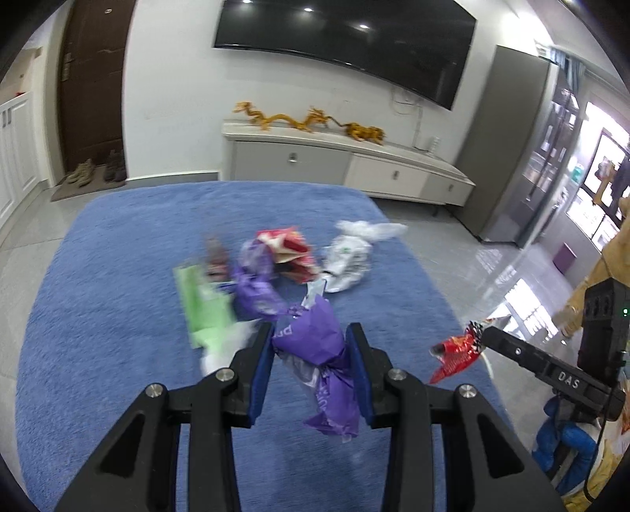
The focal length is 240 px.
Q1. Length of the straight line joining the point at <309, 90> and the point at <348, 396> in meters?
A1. Around 1.409 metres.

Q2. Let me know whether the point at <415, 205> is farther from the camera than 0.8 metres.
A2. yep

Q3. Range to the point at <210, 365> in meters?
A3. Roughly 0.171 metres from the viewpoint.

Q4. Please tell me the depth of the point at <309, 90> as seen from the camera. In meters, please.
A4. Its depth is about 1.072 metres.

